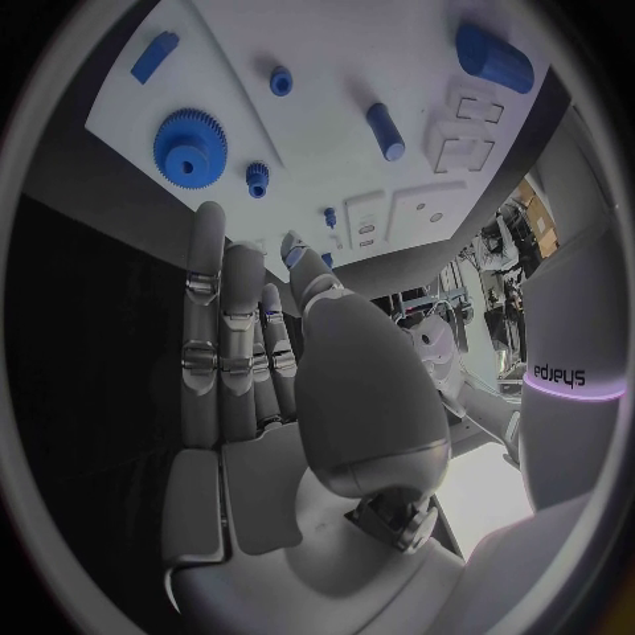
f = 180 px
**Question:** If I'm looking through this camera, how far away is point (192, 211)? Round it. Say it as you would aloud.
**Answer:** seventeen centimetres

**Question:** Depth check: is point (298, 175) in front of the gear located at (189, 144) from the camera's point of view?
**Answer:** no

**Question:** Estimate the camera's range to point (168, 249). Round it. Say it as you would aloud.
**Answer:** twenty-one centimetres

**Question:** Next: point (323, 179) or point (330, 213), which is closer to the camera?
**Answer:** point (323, 179)

